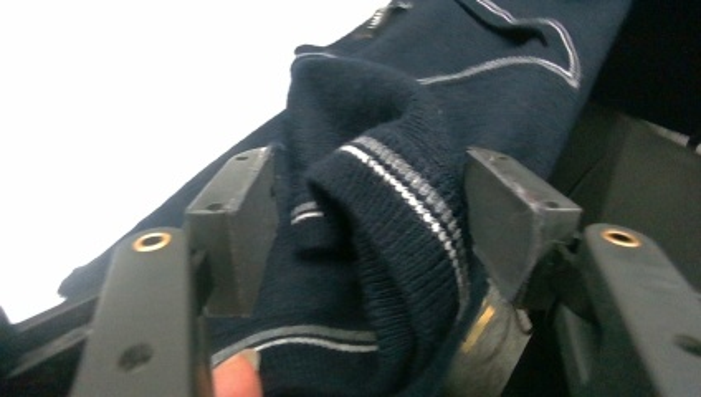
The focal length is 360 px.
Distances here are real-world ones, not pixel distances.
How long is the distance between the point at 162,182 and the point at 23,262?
63 millimetres

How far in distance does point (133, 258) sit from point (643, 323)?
0.295 feet

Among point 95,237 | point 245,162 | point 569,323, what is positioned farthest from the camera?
point 95,237

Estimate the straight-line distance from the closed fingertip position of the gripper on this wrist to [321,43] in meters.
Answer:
0.193

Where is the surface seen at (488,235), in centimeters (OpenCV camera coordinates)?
(3.8, 1.0, 10.0)

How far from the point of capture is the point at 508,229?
90mm

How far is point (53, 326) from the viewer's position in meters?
0.063

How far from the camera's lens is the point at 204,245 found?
3.13 inches

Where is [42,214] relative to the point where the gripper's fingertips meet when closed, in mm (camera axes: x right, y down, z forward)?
(-145, 12, 54)

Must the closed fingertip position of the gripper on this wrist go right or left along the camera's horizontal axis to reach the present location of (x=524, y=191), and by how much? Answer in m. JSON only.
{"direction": "right", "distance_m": 0.038}

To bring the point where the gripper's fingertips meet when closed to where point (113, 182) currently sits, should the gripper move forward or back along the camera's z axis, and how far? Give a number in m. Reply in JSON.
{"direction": "forward", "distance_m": 0.069}

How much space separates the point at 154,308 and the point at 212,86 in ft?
0.639

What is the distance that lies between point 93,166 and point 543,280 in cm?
20.4

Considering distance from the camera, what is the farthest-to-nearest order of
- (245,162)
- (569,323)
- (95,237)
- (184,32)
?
(184,32) > (95,237) > (245,162) > (569,323)

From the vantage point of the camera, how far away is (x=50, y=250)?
0.154 meters

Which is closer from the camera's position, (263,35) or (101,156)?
(101,156)

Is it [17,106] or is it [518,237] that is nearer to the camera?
[518,237]

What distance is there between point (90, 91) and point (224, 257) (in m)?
0.202

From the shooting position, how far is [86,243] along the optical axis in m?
0.157

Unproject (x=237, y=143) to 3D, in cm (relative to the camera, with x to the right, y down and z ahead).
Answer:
(-6.2, -3.0, 19.5)

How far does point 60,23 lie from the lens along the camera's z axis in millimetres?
261

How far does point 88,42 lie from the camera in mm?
248

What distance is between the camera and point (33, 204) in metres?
0.164

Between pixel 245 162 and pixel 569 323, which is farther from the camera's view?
pixel 245 162

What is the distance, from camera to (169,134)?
0.197m

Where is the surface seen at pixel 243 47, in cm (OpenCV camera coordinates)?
(-7.6, -10.7, 25.3)

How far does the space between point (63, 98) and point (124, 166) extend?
2.89 inches
